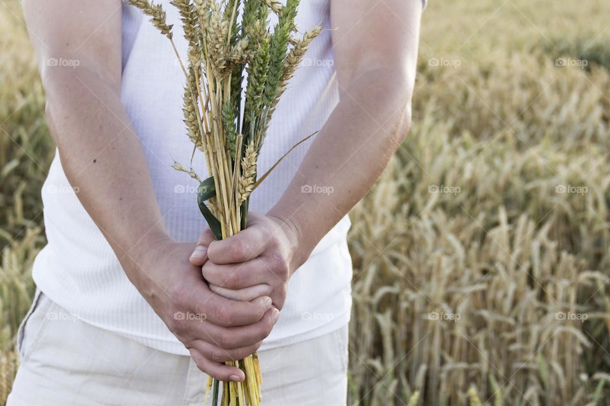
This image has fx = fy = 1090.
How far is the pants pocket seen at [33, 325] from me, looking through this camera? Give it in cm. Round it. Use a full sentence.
Seen from the camera, the pants pocket seen at [33, 325] lies at a depth of 138 centimeters.

